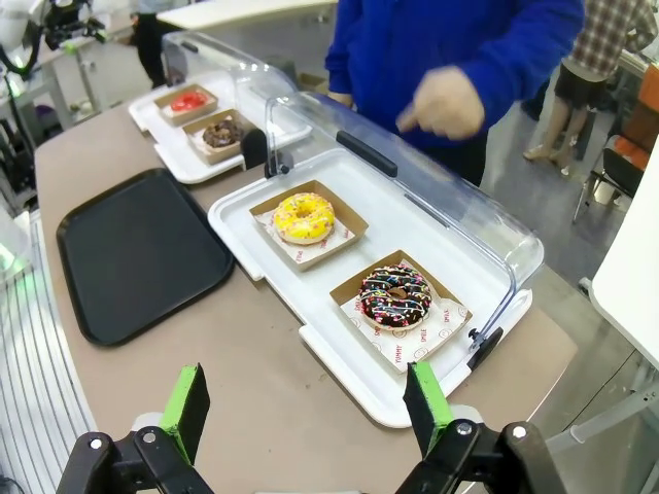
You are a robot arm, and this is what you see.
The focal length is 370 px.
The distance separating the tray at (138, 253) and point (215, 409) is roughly 12 in.
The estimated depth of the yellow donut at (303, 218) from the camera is 22 in.
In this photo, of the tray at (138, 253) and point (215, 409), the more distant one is the tray at (138, 253).
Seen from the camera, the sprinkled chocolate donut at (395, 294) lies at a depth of 19 in.
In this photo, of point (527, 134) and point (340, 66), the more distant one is point (527, 134).
